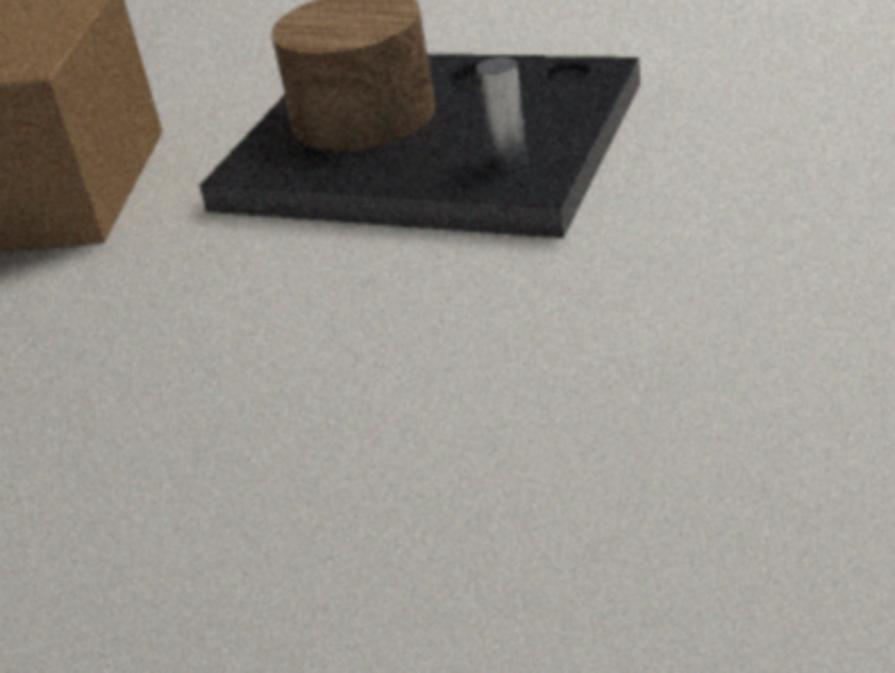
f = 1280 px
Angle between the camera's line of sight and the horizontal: 36 degrees
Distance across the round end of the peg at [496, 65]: 1 cm
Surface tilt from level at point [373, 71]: 90 degrees
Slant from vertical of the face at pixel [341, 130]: 0 degrees
